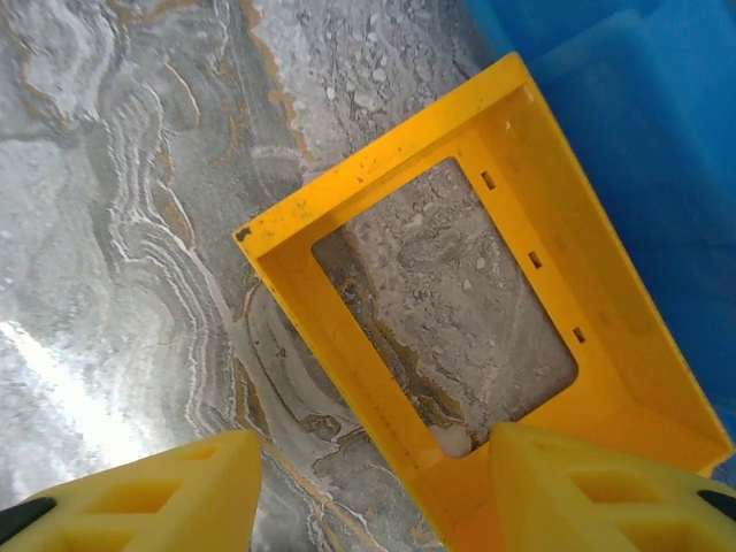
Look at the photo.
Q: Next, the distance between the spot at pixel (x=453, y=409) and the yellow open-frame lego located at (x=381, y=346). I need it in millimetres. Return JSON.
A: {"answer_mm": 27}
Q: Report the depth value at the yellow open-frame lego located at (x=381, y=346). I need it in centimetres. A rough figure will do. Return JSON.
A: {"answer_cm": 12}
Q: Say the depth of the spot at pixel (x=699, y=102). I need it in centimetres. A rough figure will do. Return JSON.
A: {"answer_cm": 7}
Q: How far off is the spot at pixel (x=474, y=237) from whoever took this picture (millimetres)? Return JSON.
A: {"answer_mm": 120}
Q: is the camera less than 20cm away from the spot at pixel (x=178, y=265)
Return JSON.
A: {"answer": true}
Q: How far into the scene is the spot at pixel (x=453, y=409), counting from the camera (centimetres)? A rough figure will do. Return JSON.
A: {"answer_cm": 12}
